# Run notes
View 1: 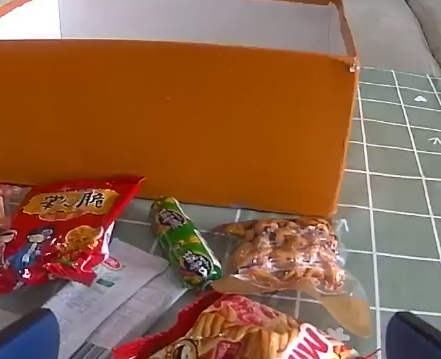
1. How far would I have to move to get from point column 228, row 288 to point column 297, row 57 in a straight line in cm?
13.5 centimeters.
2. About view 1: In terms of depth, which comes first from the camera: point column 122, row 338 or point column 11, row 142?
Point column 122, row 338.
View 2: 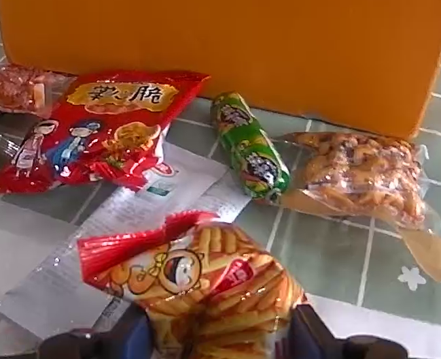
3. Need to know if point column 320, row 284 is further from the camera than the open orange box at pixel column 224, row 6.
Nope.
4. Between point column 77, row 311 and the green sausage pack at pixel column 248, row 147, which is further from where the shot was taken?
The green sausage pack at pixel column 248, row 147.
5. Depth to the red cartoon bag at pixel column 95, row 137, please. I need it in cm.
24.3 centimeters.
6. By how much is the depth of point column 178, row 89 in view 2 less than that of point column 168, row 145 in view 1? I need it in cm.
4.4 centimeters.
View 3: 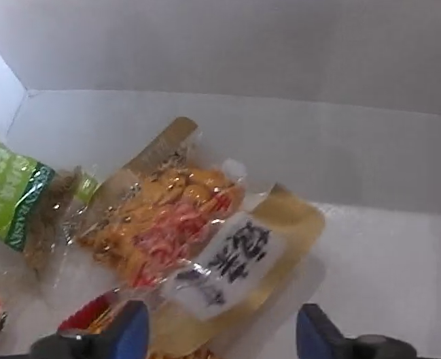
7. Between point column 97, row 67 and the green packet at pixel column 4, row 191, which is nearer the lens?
The green packet at pixel column 4, row 191.
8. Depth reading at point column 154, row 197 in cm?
22.0 centimeters.
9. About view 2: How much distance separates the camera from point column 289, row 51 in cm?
27.9 centimeters.
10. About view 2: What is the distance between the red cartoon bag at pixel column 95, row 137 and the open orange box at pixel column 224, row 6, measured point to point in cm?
10.2 centimeters.
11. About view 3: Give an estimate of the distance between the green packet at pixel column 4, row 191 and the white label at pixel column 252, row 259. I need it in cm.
11.5 centimeters.
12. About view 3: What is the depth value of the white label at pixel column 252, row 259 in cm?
20.2 centimeters.
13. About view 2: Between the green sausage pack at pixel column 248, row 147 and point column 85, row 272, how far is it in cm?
13.5 centimeters.
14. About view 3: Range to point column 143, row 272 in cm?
20.0 centimeters.
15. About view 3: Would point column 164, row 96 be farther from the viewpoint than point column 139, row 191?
Yep.
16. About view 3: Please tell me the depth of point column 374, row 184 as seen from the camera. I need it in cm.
23.1 centimeters.
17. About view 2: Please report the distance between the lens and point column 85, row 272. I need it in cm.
13.2 centimeters.
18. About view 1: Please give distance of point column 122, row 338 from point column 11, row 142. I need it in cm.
18.2 centimeters.
